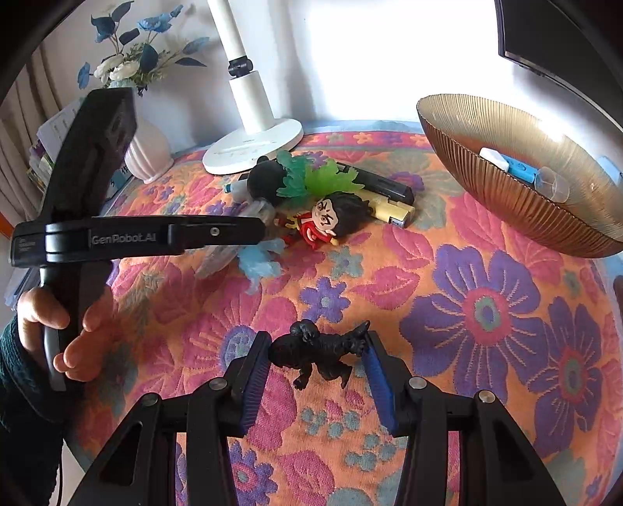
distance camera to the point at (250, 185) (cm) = 18.6
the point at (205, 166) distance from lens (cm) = 28.8
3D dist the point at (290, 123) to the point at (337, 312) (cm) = 30.7
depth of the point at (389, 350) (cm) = 12.6
